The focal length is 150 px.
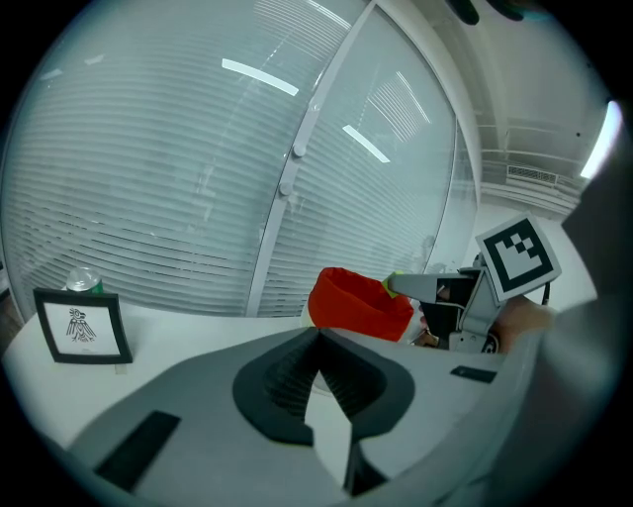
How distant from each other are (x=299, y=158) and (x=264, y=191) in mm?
111

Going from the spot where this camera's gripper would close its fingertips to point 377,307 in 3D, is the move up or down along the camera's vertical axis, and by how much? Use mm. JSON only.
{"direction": "down", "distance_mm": 67}

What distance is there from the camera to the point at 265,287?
1.279 ft

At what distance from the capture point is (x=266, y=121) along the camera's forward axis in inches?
10.54

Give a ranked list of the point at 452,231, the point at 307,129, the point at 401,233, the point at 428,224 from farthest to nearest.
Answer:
the point at 452,231 > the point at 428,224 > the point at 401,233 > the point at 307,129

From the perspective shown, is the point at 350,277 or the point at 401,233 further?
the point at 401,233

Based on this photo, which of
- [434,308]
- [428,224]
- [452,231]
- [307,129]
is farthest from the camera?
[452,231]

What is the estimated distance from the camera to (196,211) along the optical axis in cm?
26.1

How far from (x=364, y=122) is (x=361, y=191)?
0.24 meters

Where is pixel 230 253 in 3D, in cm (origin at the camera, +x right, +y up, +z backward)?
(-19.9, -0.6, -32.4)

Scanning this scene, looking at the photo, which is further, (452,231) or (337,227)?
(452,231)

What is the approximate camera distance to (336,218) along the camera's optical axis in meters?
0.44

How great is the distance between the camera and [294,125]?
298mm

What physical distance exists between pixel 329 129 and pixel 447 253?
1624mm

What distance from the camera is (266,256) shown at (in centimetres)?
35.4

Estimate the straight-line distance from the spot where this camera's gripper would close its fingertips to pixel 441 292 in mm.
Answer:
127

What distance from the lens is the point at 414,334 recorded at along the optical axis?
163.3 centimetres

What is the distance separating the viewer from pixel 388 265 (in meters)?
0.67

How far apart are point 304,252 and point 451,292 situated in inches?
13.77

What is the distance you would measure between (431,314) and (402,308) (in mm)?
91

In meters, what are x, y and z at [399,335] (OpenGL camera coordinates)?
(0.122, -0.123, -0.184)

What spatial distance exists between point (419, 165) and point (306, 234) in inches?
27.12

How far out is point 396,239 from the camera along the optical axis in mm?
642

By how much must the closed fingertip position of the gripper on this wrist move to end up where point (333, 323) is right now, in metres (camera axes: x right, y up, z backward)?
(0.018, -0.046, -0.083)

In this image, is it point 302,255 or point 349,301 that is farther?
point 302,255

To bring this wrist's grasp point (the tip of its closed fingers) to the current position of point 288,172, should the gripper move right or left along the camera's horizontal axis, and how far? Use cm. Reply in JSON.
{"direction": "left", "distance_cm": 6.9}

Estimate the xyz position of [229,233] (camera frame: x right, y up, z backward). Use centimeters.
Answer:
(-19.4, 4.1, -31.1)
